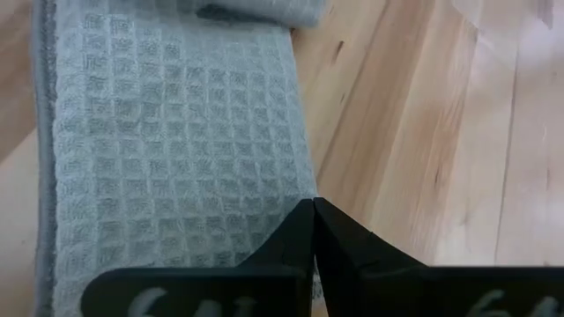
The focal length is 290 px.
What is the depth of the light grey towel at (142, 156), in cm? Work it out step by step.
Actual size ≈ 9.4 cm
Edge pixels: (41, 158), (308, 155)
Apparent size = √((308 - 41)² + (158 - 155)²) = 267 px
Distance from the camera = focal length × actual size / apparent size = 290 × 9.4 / 267 = 10.2 cm
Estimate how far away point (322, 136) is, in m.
0.137
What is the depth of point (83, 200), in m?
0.088
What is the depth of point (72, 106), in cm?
9.3
